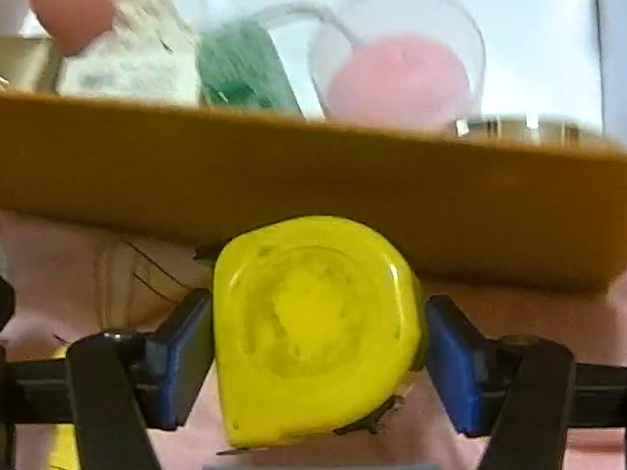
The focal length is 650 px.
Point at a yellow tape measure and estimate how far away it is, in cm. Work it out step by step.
Pixel: (317, 325)
Endpoints: (304, 217), (334, 432)
Span in the image = sqrt((334 - 304)^2 + (432 - 217)^2) = 217 px
Real span ≈ 4.6 cm
Distance = focal length * real span / span in the image = 650 * 4.6 / 217 = 13.8 cm
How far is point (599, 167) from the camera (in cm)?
13.4
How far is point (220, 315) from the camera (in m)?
0.132
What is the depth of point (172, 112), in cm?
14.7
